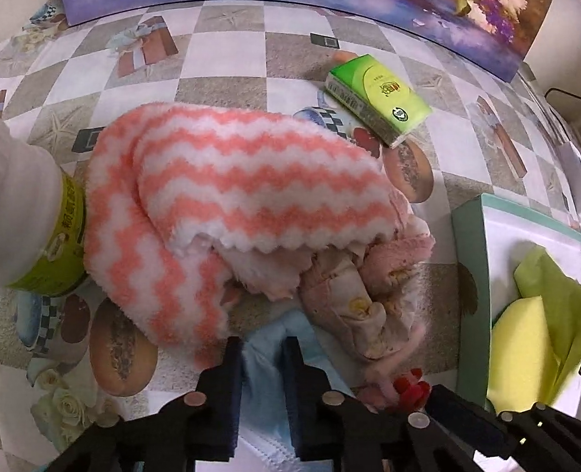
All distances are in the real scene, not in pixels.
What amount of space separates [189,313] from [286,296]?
44 mm

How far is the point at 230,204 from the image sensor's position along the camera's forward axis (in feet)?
0.352

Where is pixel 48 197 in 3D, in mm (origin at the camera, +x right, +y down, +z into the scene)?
(-82, -17, 70)

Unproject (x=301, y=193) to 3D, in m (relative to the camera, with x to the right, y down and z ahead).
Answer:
(0.005, -0.018, 0.117)

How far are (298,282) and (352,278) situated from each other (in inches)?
0.98

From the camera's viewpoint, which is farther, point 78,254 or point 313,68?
point 313,68

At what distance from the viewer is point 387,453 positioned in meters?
0.058

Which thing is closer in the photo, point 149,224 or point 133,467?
point 133,467

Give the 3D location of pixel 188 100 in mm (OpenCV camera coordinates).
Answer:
(-64, -93, 164)

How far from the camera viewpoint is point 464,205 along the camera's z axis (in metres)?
0.153

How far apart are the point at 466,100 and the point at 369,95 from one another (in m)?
0.150

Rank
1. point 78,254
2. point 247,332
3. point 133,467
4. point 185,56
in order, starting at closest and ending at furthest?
point 133,467, point 78,254, point 247,332, point 185,56

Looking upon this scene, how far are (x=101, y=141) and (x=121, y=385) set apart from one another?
12.0cm

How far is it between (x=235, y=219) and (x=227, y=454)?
80 millimetres

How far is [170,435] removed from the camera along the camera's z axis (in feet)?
0.175

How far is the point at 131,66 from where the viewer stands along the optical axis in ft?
0.555

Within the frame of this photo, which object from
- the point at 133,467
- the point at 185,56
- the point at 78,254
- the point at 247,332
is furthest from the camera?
the point at 185,56

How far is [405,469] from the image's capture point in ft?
0.163

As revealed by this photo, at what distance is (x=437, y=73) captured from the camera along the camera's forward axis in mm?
224

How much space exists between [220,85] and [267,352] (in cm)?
16.9

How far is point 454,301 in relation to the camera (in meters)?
0.153

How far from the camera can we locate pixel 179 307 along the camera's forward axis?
0.103m

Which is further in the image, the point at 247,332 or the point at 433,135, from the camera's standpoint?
the point at 433,135
